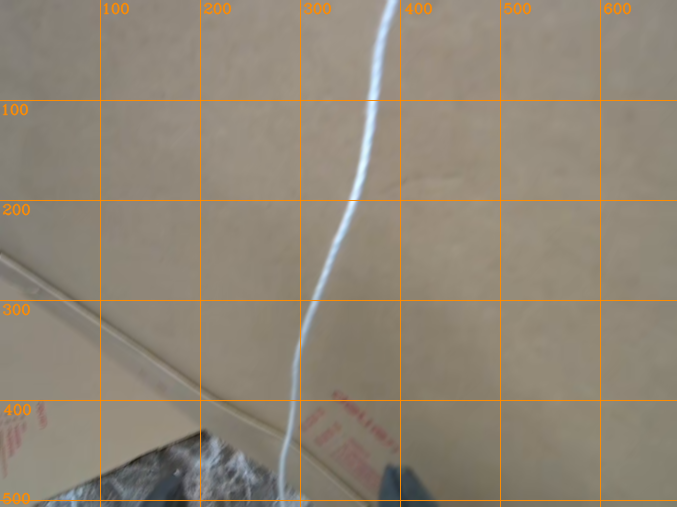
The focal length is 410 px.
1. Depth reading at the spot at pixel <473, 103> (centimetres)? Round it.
8 centimetres
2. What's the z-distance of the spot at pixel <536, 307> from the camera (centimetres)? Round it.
9 centimetres
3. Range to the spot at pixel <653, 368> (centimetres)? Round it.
9 centimetres
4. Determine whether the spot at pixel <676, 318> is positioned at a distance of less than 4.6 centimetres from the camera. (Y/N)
N
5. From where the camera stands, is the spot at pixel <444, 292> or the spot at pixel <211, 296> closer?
the spot at pixel <444, 292>
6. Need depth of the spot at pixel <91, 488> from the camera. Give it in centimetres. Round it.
30 centimetres
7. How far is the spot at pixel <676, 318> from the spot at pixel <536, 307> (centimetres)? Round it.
2 centimetres
